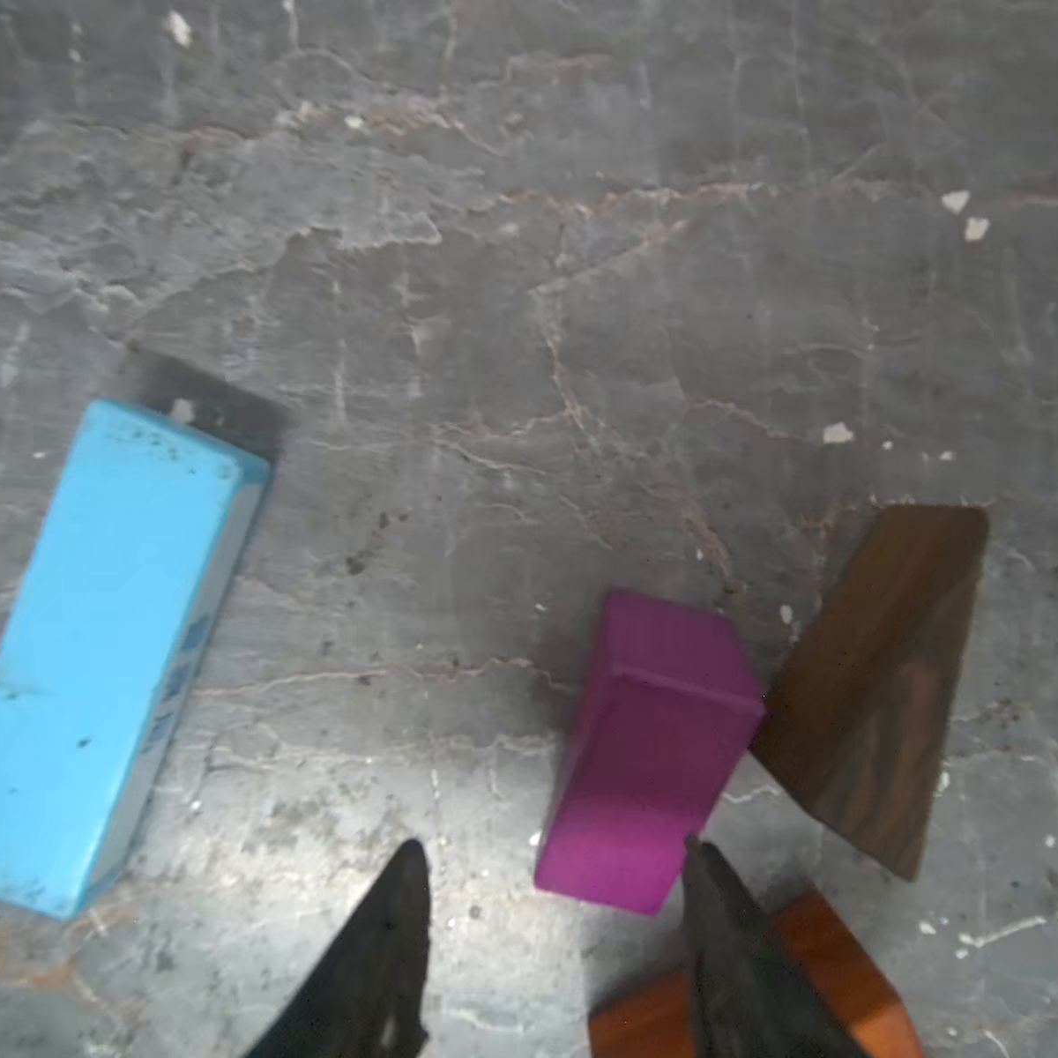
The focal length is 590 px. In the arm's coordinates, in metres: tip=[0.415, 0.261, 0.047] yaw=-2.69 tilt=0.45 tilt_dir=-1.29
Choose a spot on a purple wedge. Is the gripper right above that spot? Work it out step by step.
Purple wedge: at (648, 742)
Spot straight below the gripper: (564, 817)
Gap right in the image ≈ 0.015 m
Gap up in the image ≈ 0.015 m
Image right, in the arm's axes = (cos(yaw), sin(yaw)) = (cos(-2.69), sin(-2.69)) = (-0.900, -0.436)
Image up, in the arm's axes = (-sin(yaw), cos(yaw)) = (0.436, -0.900)
Move = gap right × image right + gap up × image up = 0.015 × (-0.900, -0.436) + 0.015 × (0.436, -0.900) = (-0.007, -0.020) m
New position = tip + move = (0.415, 0.261) + (-0.007, -0.020) = (0.408, 0.241) m
Length of the move = √((-0.007)² + (-0.020)²) = 0.021 m
Lined up (within 0.02 m)? 0.021 ≥ 0.02, so no
